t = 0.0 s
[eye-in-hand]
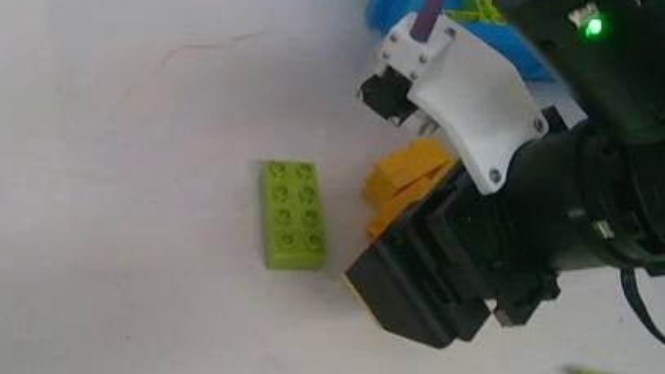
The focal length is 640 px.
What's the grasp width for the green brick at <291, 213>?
1.4 inches
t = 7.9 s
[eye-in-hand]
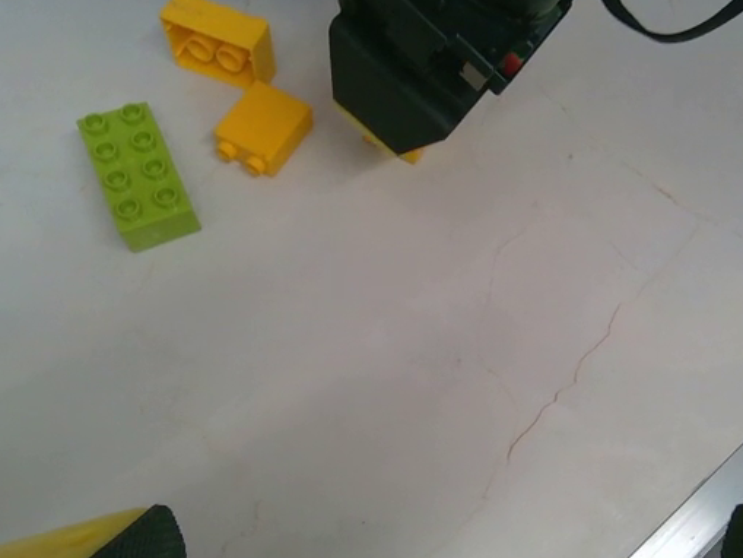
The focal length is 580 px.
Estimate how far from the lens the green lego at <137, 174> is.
9.9 inches
